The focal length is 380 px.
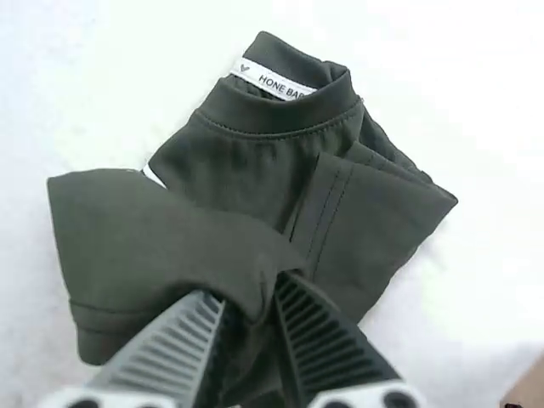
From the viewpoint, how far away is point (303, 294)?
4.49 inches

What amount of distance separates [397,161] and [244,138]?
3.20 inches

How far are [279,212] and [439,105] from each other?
0.377ft

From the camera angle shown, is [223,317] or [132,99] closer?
[223,317]

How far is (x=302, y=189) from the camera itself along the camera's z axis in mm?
195

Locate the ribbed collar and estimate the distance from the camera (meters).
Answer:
(298,118), 0.190 meters

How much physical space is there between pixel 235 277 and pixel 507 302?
183mm

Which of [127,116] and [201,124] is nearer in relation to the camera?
[201,124]

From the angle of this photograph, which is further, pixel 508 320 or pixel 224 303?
pixel 508 320

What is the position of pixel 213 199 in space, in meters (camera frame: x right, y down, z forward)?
(-0.031, -0.003, 0.199)

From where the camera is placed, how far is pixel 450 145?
0.734ft

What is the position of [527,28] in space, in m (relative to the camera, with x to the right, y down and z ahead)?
(0.147, -0.102, 0.220)

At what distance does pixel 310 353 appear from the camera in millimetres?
92

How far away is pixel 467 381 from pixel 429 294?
0.184 ft

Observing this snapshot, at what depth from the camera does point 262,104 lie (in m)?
0.188

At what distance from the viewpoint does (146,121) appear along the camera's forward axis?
9.22 inches

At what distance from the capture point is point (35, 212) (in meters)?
0.241

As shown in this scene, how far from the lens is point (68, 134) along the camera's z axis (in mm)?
238
